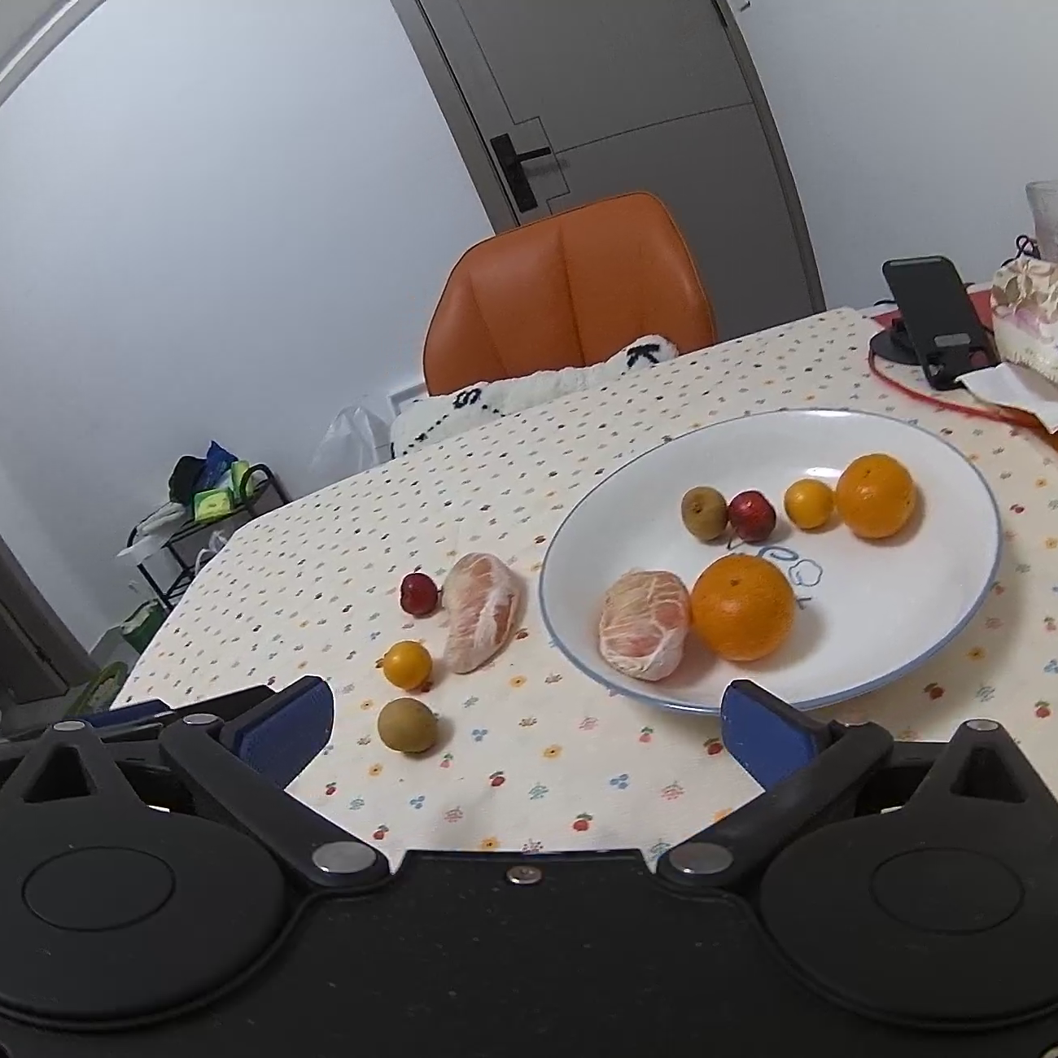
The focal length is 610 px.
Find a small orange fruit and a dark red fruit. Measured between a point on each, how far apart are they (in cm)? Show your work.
Small orange fruit: at (743, 601), depth ~ 21.4 cm
Dark red fruit: at (752, 516), depth ~ 27.7 cm
Difference across the image ~ 4.4 cm
Depth difference = 27.7 - 21.4 = 6.3 cm
Straight-line distance = sqrt(difference across the image**2 + depth difference**2) = sqrt(4.4**2 + 6.3**2) = 7.7 cm
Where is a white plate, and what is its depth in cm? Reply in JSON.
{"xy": [879, 608], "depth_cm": 22.1}
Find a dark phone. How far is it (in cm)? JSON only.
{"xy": [937, 313], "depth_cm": 34.7}
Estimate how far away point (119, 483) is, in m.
1.998
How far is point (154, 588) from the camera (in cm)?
198.0
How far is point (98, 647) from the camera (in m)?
2.375
